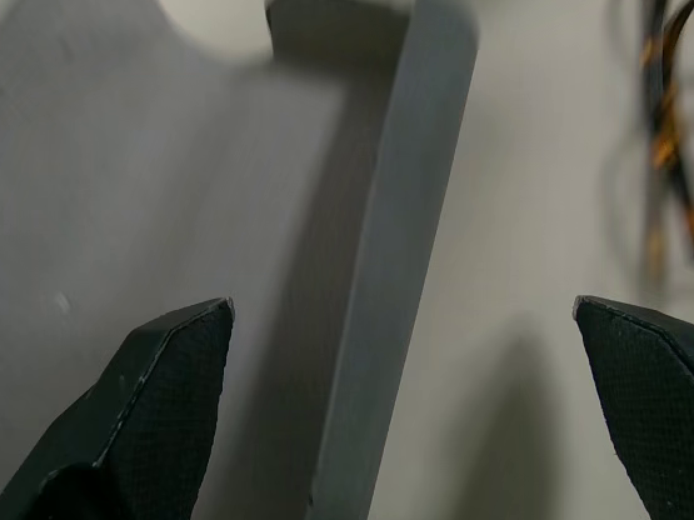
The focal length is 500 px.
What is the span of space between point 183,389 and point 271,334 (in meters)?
0.044

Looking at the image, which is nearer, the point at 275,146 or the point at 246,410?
the point at 246,410

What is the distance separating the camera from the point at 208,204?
0.140 meters

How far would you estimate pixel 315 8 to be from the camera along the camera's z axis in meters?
0.159

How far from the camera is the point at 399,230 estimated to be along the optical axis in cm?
11.0

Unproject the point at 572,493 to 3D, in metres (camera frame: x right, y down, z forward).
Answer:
(0.046, 0.047, 0.096)

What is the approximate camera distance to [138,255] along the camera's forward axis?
13.4 cm

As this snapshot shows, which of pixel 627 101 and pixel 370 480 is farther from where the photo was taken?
pixel 627 101

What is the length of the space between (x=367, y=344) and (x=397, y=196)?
1.33 inches

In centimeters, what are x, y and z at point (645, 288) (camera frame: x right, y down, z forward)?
(7.2, 0.7, 11.5)

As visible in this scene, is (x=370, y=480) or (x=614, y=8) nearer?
(x=370, y=480)

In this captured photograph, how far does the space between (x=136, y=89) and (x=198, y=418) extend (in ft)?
0.404

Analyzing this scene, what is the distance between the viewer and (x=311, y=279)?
125 millimetres

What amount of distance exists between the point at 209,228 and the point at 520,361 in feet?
0.286

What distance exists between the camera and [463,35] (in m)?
0.121

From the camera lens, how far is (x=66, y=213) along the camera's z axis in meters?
0.142

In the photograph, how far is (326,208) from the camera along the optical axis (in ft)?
0.442

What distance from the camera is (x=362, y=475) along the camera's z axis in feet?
0.314

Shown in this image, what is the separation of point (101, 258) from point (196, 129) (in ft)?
0.159

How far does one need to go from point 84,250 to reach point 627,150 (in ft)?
0.497

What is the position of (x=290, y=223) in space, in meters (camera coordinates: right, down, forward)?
(-0.015, -0.010, 0.134)
